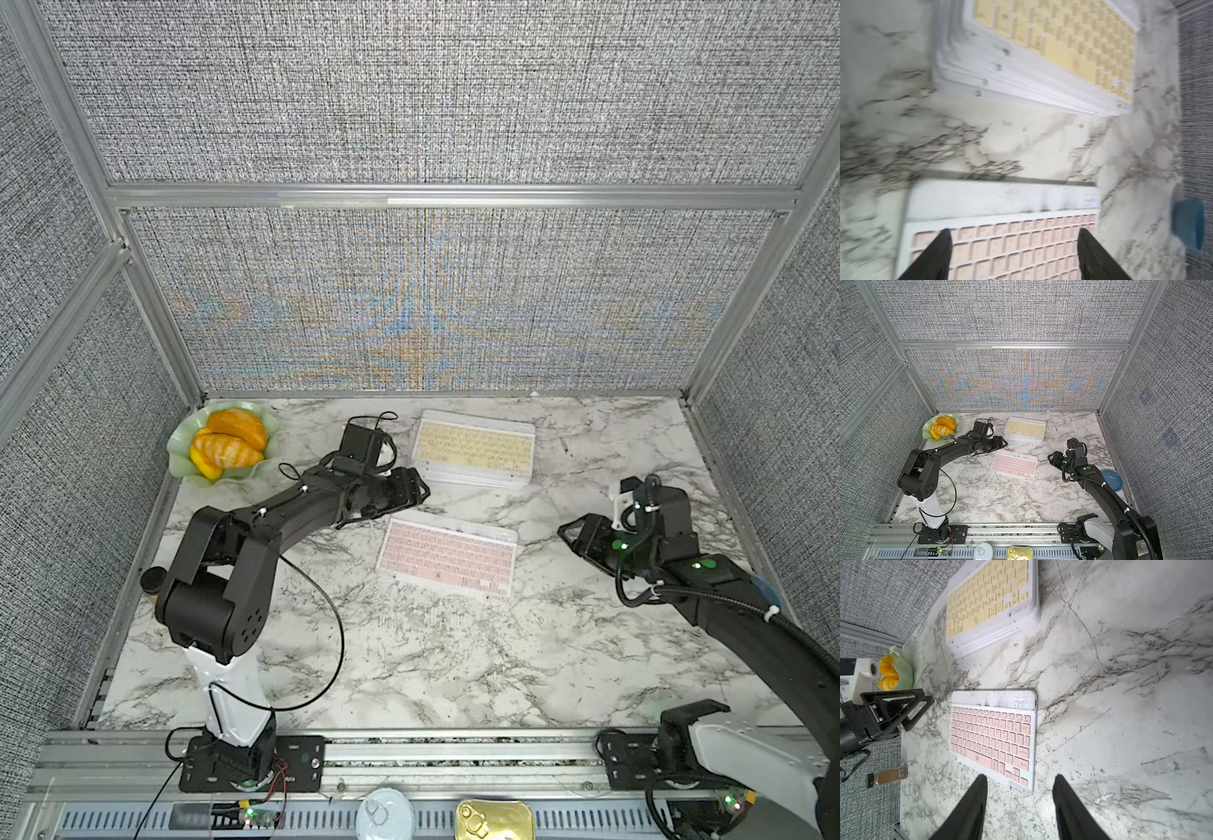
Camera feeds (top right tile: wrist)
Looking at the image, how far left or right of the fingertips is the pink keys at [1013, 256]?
4 millimeters to the right to line up with the pink keys at [1013, 256].
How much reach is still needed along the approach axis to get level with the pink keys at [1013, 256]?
48 millimeters ahead.
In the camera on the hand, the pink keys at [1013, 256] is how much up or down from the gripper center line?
97 millimeters down.
